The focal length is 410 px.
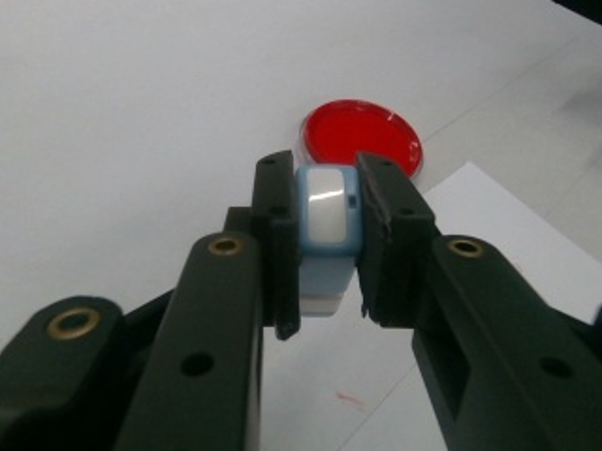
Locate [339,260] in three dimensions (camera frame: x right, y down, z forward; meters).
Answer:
(0.010, 0.009, 0.103)

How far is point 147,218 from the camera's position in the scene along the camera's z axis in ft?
0.699

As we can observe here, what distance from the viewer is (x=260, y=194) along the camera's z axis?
94mm

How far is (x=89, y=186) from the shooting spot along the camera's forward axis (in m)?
0.219

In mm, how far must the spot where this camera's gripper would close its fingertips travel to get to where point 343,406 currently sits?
107

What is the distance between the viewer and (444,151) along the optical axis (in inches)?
11.23

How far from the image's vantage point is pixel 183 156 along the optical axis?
0.797ft

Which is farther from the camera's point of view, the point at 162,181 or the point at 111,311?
the point at 162,181

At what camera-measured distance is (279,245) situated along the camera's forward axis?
0.086m

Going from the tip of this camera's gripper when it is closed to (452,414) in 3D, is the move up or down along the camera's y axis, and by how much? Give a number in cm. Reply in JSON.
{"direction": "down", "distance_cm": 3.7}

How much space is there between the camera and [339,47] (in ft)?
1.120

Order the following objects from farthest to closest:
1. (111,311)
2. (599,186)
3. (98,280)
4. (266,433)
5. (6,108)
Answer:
(599,186) → (6,108) → (98,280) → (266,433) → (111,311)

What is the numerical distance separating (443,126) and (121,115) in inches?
8.76

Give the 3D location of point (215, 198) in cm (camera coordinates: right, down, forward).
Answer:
(-4.8, -1.5, 22.9)

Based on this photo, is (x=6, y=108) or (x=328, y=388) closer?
(x=328, y=388)

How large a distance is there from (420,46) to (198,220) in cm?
27.1

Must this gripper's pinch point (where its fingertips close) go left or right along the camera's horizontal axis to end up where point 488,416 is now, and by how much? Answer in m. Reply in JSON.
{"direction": "right", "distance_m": 0.023}

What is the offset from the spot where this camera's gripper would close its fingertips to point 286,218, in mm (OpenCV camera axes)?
(-6, 3, -22)

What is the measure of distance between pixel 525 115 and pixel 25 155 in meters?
0.353

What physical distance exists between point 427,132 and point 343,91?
7.0 centimetres

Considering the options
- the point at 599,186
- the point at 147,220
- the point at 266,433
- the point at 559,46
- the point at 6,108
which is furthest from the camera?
the point at 559,46

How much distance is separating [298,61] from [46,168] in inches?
7.72

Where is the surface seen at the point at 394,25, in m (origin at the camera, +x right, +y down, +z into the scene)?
(0.087, -0.187, 0.381)

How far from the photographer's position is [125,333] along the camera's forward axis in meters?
0.065

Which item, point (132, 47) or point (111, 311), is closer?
point (111, 311)

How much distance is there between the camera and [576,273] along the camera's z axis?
0.785 feet

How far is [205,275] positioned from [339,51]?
31.2 centimetres
